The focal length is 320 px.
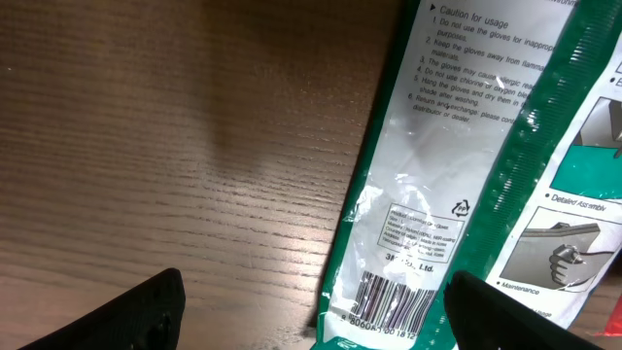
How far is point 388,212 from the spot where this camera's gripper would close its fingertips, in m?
0.061

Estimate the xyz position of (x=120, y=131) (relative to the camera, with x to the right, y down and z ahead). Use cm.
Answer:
(-8.3, -1.9, 13.6)

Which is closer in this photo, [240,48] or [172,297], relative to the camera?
[172,297]

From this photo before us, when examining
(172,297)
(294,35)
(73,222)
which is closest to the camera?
(172,297)

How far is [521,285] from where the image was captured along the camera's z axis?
0.492 ft

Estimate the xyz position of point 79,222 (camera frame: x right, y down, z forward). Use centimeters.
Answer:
(-11.3, 2.2, 15.0)

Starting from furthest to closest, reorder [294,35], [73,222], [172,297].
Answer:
[73,222] → [294,35] → [172,297]

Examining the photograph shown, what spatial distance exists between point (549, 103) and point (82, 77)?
0.186 meters

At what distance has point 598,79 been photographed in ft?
0.380

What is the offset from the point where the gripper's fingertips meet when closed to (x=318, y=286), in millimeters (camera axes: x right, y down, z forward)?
(4, 25, 71)

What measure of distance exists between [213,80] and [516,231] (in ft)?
0.484

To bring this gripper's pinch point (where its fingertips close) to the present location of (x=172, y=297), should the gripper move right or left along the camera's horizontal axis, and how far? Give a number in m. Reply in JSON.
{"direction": "left", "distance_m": 0.040}

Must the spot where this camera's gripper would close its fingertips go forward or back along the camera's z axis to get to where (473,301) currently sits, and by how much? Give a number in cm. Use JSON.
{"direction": "back", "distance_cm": 1.7}

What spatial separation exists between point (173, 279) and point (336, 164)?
0.081 meters

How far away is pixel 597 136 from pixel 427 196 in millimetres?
69

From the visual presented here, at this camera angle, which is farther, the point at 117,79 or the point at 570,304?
the point at 570,304

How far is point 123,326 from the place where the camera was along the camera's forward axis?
0.070 metres

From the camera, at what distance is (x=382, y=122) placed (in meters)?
0.130

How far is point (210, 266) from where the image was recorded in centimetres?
16.1

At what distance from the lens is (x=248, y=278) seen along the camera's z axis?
16.3cm

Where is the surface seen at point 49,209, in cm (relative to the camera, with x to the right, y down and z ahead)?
(-12.5, 1.6, 14.8)

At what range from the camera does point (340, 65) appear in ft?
0.423

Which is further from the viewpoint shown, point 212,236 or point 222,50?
point 212,236

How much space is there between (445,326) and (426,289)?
0.026 meters

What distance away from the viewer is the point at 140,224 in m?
0.151

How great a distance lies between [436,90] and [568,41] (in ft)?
0.156

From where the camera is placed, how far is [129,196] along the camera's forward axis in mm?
146
